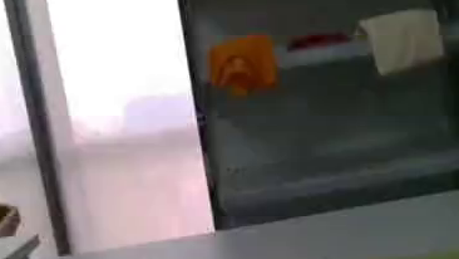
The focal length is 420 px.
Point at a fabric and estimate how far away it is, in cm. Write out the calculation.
Position in the image: (403, 33)
Edges: (371, 48), (439, 31)
Size in pixels = √((439 - 371)² + (48 - 31)²) = 70 px
Real size ≈ 19.4 cm
Depth = focal length × real size / size in pixels = 420 × 19.4 / 70 = 116.4 cm
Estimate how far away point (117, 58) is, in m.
1.71
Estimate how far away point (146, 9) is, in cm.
167.1
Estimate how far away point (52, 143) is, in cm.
177.9
